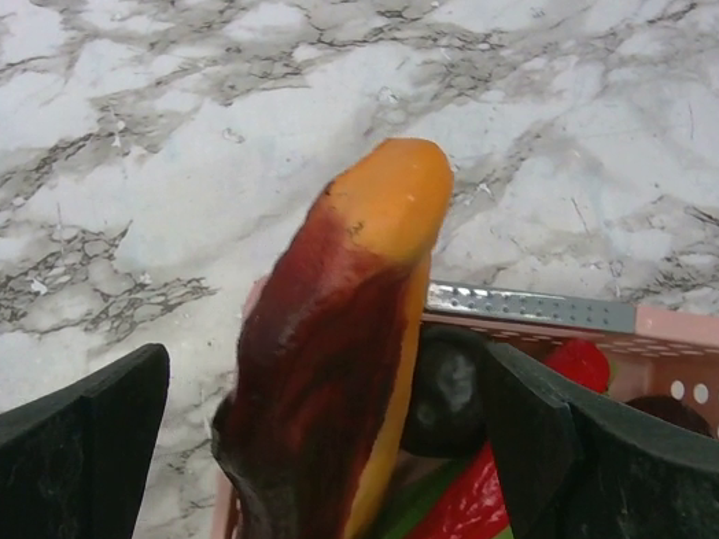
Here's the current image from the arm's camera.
Query: Tell me how far into the scene the spot at 332,531 sits, measured from the camera. [cm] Use a full sentence.
Result: The spot at 332,531 appears at a camera distance of 19.8 centimetres.
Query: Identify the one closer to the camera: the spot at 224,274 or the spot at 257,318. Use a full sentence.
Result: In this photo, of the spot at 224,274 and the spot at 257,318, the one closer to the camera is the spot at 257,318.
Query: The spot at 519,456 to the spot at 332,531, how far? [cm] Use a full sentence.
Result: In the real scene, the spot at 519,456 and the spot at 332,531 are separated by 11.0 centimetres, point to point.
Query: Kindly provide the distance between the spot at 37,538 and the spot at 224,274. [cm] Use a full sentence.
Result: A straight line from the spot at 37,538 to the spot at 224,274 would be 20.1 centimetres long.
Query: From this vantage point, how far off is the spot at 313,61? [cm] Use a full sentence.
Result: The distance between the lens and the spot at 313,61 is 29.4 centimetres.
Query: How far does the spot at 37,538 lie from the point of view of this shot? [cm] Use a full sentence.
Result: The spot at 37,538 has a depth from the camera of 8.1 centimetres.
Query: How much is the distance from the spot at 257,318 to the spot at 313,61? [cm] Use a full sentence.
Result: The distance separating the spot at 257,318 and the spot at 313,61 is roughly 21.3 centimetres.
